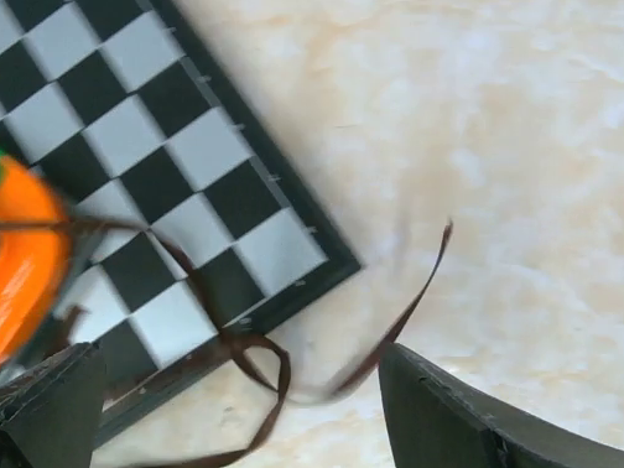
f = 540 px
How far into the scene is the brown ribbon, counting from the camera? I need it in m.
Answer:
0.291
Distance between end-effector fingertips and the chessboard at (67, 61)? I need it in m.
Answer:
0.247
